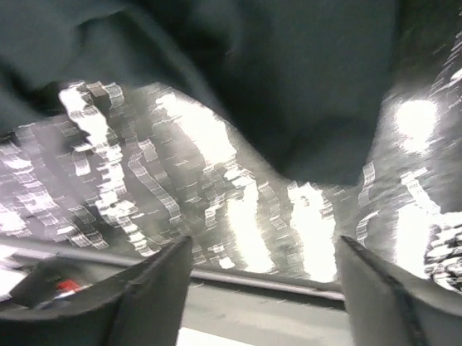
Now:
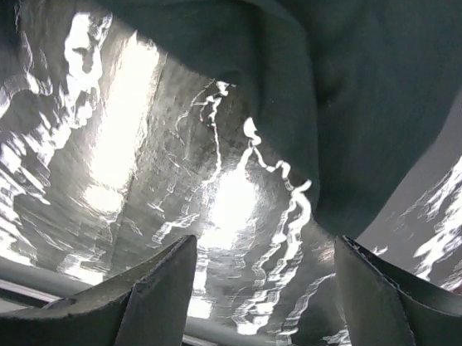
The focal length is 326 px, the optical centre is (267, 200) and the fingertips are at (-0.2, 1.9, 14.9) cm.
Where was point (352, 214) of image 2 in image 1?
[336, 154]
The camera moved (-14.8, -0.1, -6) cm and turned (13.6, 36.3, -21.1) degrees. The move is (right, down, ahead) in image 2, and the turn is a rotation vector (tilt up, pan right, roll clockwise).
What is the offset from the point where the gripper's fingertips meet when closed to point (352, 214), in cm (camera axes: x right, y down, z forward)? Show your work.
In image 1: (336, 154)
Lens distortion: small
Corrected for the turn = (336, 154) rotated by (-13.6, -36.3, 21.1) degrees = (121, 221)
Disparity in x = 121 − 352 = -231 px
Pixels from centre = 121 − 267 = -146 px
Depth = (focal length × move right − pixels from centre × move ahead) ÷ disparity = (326 × (-14.8) − (-146) × (-6)) ÷ (-231) = (-4824.8 − 876) ÷ (-231) = -5700.8 ÷ (-231) = 24.7 cm
Right of the camera = (x − centre x) × depth ÷ focal length = (352 − 267) × 24.7 ÷ 326 = 6.4 cm
Down from the camera = (y − centre y) × depth ÷ focal length = (214 − 200) × 24.7 ÷ 326 = 1.1 cm
From the fingertips = (right, down, depth) − fingertips = (6.4, 1.1, 24.7) − (-0.2, 1.9, 14.9) = (6.6, -0.8, 9.8) cm
Between the fingers? no
